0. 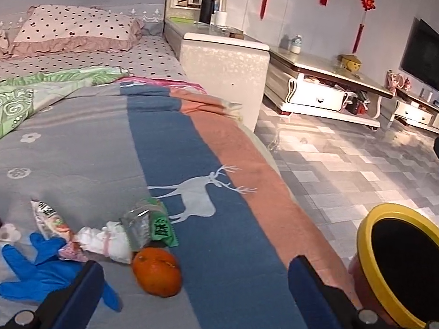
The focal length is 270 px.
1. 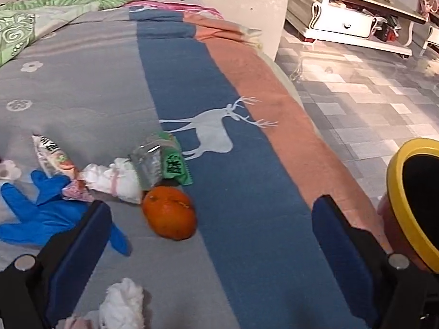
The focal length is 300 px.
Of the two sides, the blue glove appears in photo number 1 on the left.
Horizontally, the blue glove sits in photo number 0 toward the left.
